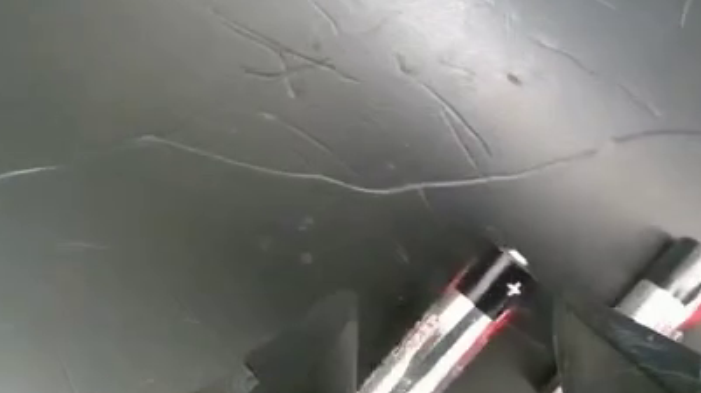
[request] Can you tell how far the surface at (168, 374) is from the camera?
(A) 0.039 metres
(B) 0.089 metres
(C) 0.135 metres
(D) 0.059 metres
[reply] (C)
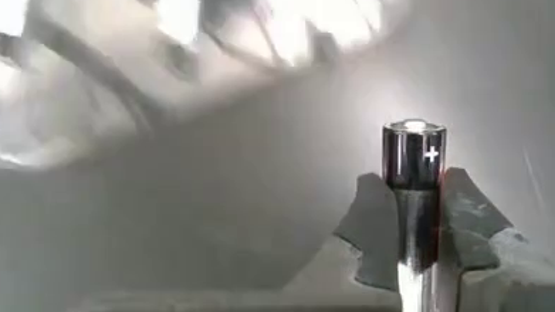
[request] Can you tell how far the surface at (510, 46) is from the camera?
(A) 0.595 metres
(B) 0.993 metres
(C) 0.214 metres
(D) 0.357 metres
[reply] (C)
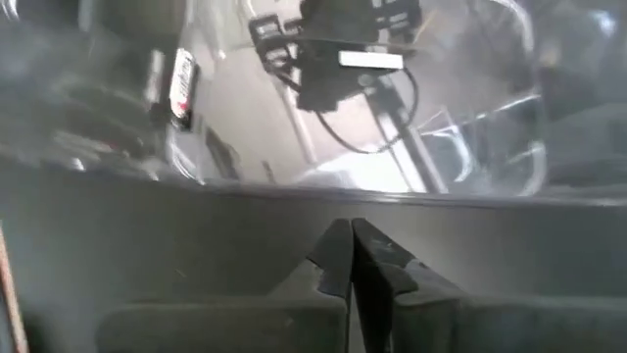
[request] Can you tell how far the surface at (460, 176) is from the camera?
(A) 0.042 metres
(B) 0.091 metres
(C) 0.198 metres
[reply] (C)
